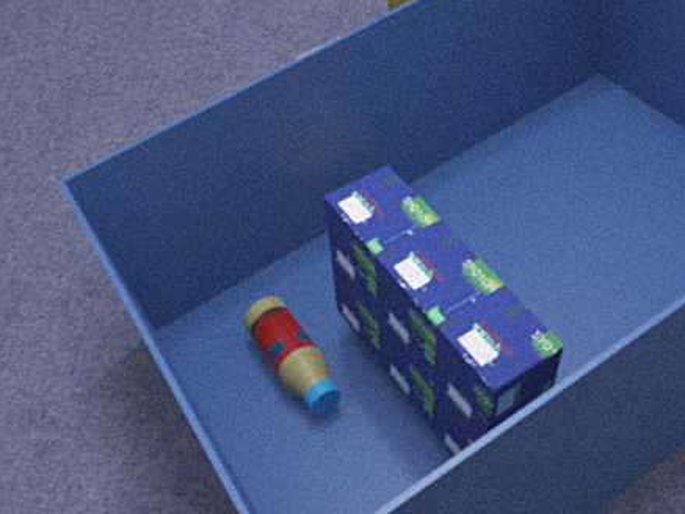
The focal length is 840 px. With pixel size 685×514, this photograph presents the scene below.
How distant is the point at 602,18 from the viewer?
36.59 inches

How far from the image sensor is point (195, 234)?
2.669 ft

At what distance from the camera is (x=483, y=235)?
0.864m

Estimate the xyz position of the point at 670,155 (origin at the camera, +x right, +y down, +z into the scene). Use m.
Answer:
(0.351, -0.108, 0.886)

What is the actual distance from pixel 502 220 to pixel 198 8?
636 mm

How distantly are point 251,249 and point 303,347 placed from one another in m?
0.145

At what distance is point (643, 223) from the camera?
0.835 metres

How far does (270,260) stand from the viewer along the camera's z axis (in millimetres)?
891

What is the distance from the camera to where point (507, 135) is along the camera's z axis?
3.125 feet

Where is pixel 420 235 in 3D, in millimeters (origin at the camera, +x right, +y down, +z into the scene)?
(60, -16, 644)

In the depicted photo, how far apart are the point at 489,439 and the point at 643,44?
581mm

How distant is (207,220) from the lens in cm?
81.1

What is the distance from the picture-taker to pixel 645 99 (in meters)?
0.941
